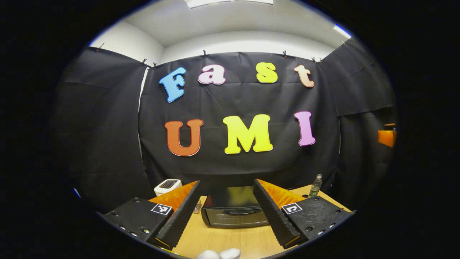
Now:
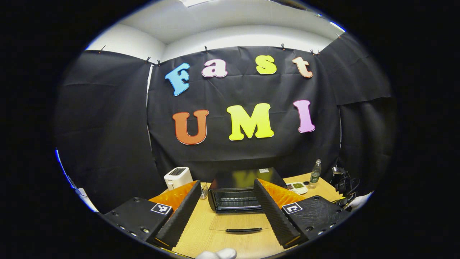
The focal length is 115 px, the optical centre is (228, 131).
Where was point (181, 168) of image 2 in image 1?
[173, 181]
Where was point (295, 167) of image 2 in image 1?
[294, 181]
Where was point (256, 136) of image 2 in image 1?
[254, 149]
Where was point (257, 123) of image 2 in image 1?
[255, 136]
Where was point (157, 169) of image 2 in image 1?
[148, 179]
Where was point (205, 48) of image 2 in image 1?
[204, 52]
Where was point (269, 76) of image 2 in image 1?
[269, 85]
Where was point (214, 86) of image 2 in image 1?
[211, 93]
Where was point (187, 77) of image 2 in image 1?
[182, 83]
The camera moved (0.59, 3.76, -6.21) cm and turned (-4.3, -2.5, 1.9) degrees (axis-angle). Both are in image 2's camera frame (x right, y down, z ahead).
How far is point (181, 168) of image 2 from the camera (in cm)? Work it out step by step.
In image 1: (173, 181)
Lens distortion: too large to triangulate
Estimated depth ≈ 70.6 cm
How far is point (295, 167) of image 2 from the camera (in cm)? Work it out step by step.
In image 1: (294, 181)
Lens distortion: too large to triangulate
Estimated depth ≈ 77.5 cm
